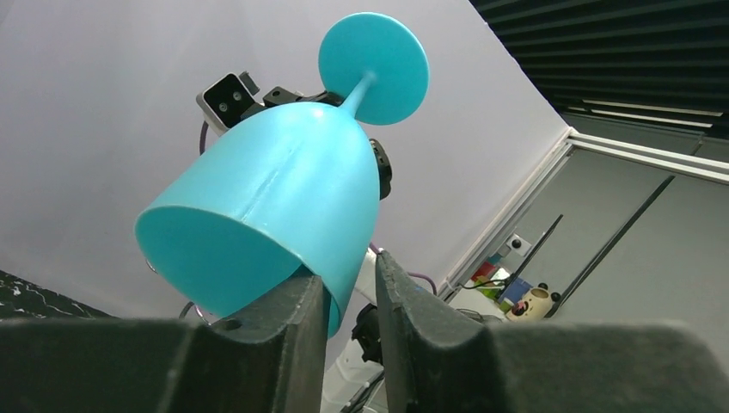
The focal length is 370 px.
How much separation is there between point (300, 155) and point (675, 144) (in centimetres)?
371.4

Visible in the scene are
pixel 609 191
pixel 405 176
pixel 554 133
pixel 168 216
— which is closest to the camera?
pixel 168 216

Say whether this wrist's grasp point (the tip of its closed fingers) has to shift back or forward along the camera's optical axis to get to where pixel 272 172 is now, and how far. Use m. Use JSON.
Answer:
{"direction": "back", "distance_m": 0.020}

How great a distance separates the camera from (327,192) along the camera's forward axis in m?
0.138

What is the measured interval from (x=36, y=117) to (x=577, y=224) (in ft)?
12.484

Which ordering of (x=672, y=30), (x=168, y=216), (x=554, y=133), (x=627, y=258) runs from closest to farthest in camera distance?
(x=168, y=216)
(x=554, y=133)
(x=672, y=30)
(x=627, y=258)

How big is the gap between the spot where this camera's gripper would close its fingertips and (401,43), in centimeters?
13.3

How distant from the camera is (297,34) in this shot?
26.41 inches

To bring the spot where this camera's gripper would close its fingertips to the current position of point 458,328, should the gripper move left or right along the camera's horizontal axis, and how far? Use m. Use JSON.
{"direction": "right", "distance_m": 0.022}

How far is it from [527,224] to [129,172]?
36.62 inches

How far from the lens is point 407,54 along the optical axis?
0.707 ft

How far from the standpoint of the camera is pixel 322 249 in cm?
12.5

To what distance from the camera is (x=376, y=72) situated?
8.94 inches

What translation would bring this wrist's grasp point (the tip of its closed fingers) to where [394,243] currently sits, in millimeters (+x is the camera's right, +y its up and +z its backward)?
(90, -64, -755)

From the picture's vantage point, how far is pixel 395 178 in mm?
832

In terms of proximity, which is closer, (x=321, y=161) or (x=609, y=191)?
(x=321, y=161)

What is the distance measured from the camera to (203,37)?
649 mm

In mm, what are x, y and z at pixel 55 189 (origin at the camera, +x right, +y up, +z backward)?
(-581, 39, -706)

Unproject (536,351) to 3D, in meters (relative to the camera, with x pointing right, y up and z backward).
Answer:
(0.015, -0.012, -0.032)

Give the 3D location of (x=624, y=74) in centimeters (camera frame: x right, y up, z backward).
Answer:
(191.6, 97.3, -263.6)

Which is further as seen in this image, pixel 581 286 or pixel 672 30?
pixel 581 286

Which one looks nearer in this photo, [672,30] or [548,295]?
[672,30]

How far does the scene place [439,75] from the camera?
0.757m

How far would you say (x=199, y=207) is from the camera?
4.63 inches

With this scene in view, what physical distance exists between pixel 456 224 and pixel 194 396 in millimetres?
932

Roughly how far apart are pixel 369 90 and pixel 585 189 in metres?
3.966

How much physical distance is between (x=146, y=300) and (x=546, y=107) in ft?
3.338
